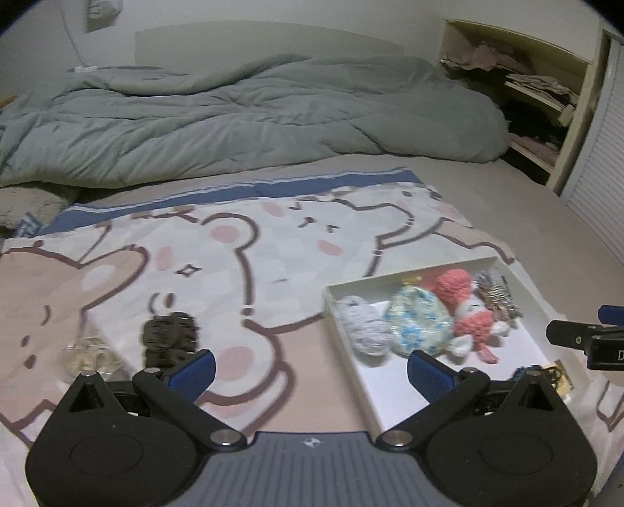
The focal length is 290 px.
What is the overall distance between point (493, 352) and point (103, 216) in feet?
2.269

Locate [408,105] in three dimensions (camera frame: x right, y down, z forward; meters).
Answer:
(0.348, -0.643, 0.856)

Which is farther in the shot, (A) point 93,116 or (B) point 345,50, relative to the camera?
(B) point 345,50

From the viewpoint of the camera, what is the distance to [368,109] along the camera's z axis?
2.451 ft

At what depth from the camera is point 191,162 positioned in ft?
1.927

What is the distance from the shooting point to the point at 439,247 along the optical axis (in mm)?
485

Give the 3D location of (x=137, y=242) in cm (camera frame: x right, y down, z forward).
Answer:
(-28.3, -6.8, 40.8)

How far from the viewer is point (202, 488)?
0.140 ft

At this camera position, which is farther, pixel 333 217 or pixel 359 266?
pixel 333 217

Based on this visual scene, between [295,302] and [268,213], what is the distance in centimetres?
19.7

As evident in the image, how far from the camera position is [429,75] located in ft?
3.076

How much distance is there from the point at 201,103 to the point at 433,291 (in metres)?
0.785

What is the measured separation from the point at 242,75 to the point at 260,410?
0.995 m

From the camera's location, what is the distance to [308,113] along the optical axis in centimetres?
68.1

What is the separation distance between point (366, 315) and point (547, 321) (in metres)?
0.296

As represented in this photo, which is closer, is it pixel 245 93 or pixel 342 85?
pixel 245 93

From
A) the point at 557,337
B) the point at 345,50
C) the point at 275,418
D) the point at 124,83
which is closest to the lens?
the point at 557,337

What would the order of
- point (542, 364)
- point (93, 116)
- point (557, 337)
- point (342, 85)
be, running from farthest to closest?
point (342, 85) > point (93, 116) > point (542, 364) > point (557, 337)

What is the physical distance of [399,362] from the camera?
32.4cm

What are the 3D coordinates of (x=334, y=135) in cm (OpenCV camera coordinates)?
(6.1, -40.0, 70.9)

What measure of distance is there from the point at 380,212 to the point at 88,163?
25.16 inches

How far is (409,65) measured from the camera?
896 millimetres

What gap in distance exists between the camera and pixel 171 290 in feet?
1.185
